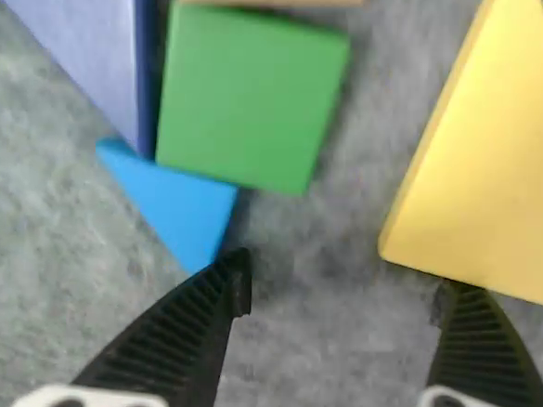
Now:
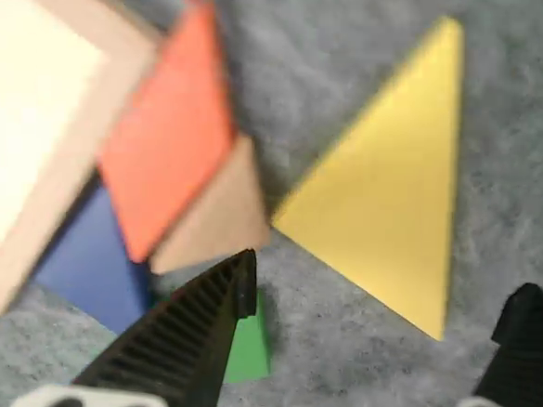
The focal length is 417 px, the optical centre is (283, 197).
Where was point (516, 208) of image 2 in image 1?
out of view
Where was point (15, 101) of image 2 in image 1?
out of view
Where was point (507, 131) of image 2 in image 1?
out of view
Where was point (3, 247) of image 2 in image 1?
out of view
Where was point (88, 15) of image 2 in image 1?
out of view
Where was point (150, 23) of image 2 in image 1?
out of view
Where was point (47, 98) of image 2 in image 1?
out of view
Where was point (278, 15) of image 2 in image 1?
out of view
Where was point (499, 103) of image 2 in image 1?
out of view
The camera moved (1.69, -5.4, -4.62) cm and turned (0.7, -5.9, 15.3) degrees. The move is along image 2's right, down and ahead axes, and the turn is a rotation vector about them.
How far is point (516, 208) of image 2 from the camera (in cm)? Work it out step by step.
In image 1: out of view, so can't triangulate
Depth ≈ 12.5 cm
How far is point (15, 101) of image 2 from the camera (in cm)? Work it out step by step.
In image 1: out of view, so can't triangulate
Depth ≈ 11.2 cm
